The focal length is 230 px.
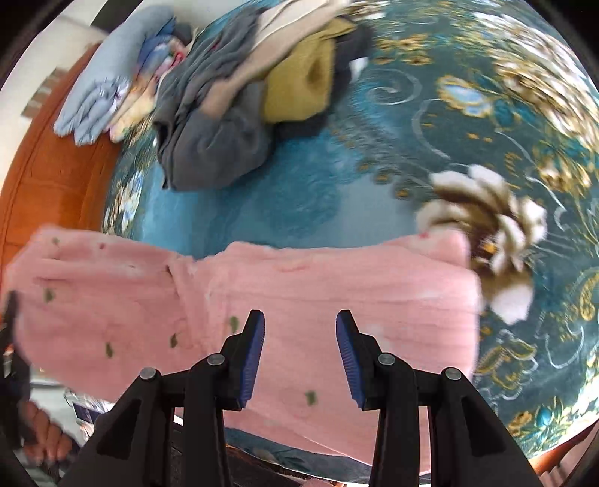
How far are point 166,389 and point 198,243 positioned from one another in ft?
1.015

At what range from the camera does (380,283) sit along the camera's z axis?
0.158m

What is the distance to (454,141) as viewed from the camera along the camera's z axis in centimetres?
19.2

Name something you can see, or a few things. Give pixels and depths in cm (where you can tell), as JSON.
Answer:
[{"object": "teal floral bed", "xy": [393, 124], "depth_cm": 22.9}, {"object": "orange wooden headboard", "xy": [49, 165]}]

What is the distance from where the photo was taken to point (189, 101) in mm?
225

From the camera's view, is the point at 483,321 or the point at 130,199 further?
the point at 130,199

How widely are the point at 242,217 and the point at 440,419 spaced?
11.86 inches

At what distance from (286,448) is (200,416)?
0.908 feet

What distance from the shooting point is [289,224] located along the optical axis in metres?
0.270

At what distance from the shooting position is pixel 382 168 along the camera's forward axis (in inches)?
9.01

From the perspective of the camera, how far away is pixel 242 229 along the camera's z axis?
30.0cm

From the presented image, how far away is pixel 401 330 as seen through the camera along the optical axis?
14.6 cm

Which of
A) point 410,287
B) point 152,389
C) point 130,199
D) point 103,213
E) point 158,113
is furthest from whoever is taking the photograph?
point 103,213

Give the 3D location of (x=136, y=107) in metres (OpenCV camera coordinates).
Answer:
(-0.657, -0.590, 0.602)

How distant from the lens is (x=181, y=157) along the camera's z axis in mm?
248

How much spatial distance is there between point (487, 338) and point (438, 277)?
0.102 m

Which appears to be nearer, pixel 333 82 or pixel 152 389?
pixel 152 389

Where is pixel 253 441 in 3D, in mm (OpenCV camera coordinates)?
(-69, 274, 251)
